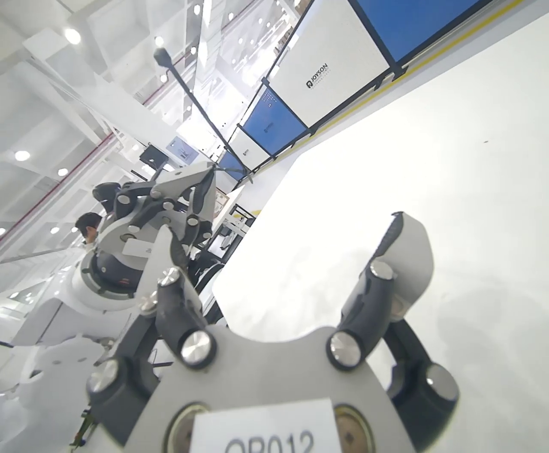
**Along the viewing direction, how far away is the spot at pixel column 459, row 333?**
0.14 m.

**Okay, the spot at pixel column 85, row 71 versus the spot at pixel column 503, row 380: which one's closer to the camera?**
The spot at pixel column 503, row 380.

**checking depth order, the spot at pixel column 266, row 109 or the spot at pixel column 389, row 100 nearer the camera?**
The spot at pixel column 389, row 100.

